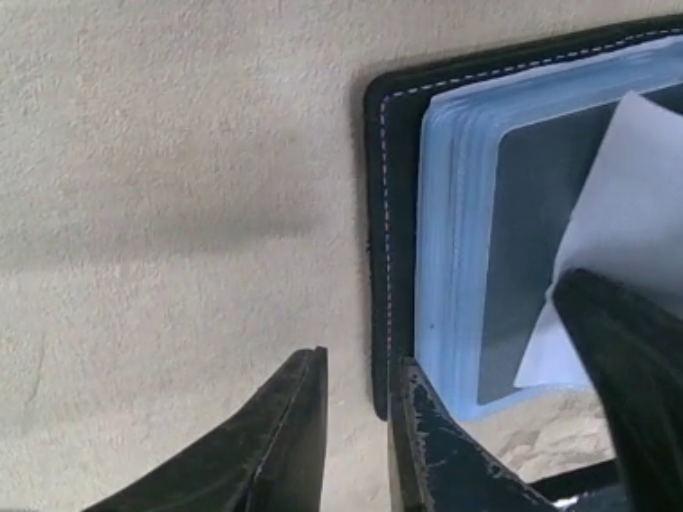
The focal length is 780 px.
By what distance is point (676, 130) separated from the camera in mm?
156

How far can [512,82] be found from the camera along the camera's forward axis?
149mm

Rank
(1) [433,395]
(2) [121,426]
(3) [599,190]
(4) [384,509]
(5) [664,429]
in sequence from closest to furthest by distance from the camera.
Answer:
(1) [433,395]
(5) [664,429]
(3) [599,190]
(2) [121,426]
(4) [384,509]

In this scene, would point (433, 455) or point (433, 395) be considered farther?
point (433, 395)

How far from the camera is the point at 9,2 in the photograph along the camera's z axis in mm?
125

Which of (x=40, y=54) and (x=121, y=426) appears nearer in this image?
(x=40, y=54)

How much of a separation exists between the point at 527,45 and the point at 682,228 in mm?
54

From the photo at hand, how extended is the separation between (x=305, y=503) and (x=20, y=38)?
0.086 meters

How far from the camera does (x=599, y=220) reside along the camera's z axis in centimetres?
16.8

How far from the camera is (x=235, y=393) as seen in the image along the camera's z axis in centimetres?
19.6

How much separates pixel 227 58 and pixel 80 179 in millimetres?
36

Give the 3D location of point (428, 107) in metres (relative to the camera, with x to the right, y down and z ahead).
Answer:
(0.017, -0.029, 0.149)

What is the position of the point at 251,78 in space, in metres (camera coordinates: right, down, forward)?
(-0.016, -0.033, 0.144)

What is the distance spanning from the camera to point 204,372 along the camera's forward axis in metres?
0.188

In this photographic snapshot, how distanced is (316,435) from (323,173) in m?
0.061

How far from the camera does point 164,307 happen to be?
17.2 cm

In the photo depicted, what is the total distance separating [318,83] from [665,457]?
0.096 meters

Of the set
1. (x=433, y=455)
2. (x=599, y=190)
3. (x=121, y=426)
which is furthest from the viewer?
(x=121, y=426)

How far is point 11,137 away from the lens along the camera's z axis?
13.8 cm

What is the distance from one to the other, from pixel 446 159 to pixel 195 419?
94mm

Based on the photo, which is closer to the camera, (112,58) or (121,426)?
(112,58)

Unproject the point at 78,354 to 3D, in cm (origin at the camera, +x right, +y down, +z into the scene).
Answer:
(-5.7, 2.1, 17.3)

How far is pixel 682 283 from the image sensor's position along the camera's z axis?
6.86 inches
